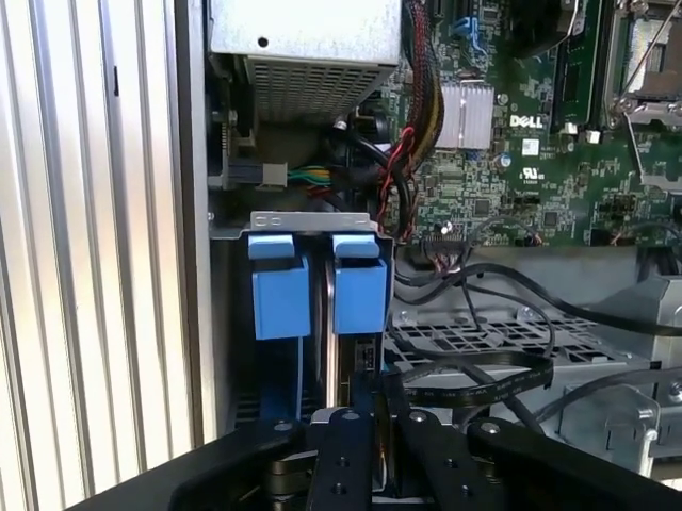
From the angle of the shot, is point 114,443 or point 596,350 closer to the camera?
point 596,350

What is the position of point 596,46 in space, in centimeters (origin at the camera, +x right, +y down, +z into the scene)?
(16.7, -14.1, 27.3)

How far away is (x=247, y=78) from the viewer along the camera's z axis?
16.0cm

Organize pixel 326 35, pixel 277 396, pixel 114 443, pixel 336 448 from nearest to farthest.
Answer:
1. pixel 336 448
2. pixel 326 35
3. pixel 277 396
4. pixel 114 443

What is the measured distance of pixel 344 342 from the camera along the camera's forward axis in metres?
0.170

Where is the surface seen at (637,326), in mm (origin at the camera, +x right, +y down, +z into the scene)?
(189, 41, 265)

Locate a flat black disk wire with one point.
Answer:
(481, 372)

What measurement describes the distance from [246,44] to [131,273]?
0.692 ft

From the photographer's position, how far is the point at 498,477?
91 mm

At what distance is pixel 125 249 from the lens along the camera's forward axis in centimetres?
28.8

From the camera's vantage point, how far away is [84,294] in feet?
0.942

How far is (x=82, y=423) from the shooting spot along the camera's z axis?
0.299m

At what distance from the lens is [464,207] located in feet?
1.009

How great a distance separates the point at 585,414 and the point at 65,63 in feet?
1.246

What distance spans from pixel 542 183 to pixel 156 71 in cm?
28.5

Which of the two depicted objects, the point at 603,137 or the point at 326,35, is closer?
the point at 326,35

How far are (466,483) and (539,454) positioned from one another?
0.069ft

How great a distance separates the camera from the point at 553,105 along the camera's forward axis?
0.304 metres
